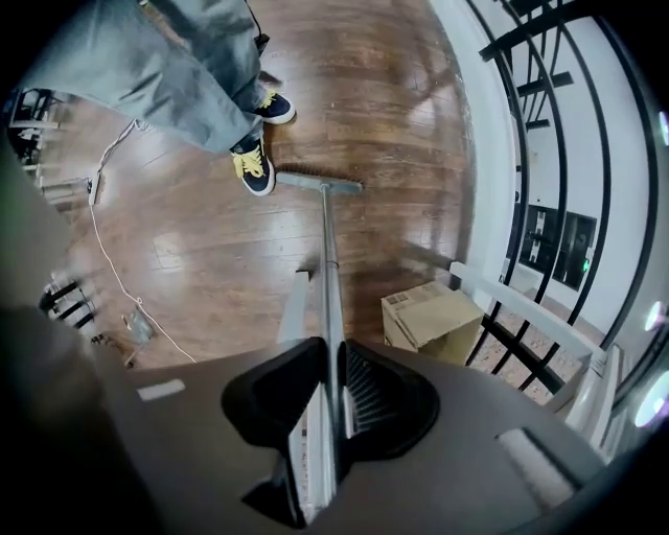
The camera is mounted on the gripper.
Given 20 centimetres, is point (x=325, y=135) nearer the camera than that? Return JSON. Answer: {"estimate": false}
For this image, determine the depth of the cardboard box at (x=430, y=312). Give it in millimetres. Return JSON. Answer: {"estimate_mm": 473}
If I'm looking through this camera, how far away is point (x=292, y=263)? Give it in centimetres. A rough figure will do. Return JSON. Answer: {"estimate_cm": 54}
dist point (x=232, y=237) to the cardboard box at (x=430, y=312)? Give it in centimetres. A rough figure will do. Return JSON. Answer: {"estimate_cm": 72}
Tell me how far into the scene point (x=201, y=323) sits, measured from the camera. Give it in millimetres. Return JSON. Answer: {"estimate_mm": 584}
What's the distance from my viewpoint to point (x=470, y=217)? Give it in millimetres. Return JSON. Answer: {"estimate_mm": 541}
